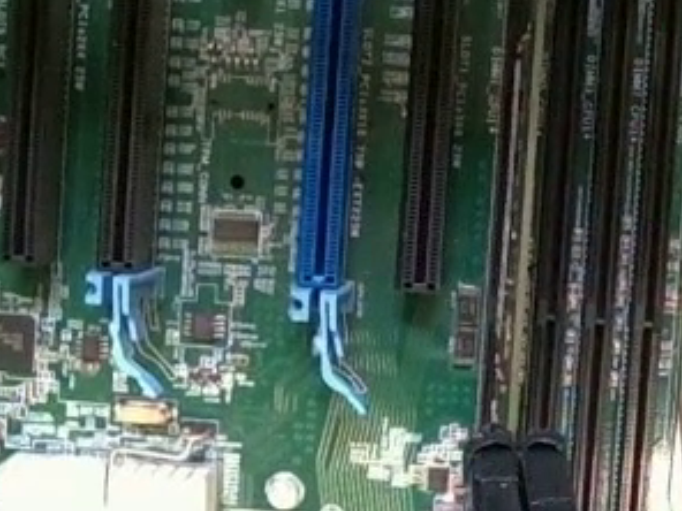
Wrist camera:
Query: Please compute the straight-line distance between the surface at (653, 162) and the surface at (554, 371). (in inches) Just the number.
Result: 2
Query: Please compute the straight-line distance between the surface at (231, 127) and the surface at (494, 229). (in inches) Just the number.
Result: 2
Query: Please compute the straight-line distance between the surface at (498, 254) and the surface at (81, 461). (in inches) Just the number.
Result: 4
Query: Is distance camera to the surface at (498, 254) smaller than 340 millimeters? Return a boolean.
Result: True
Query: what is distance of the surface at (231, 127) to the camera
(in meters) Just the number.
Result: 0.19
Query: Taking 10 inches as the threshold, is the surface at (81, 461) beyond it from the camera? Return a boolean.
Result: False
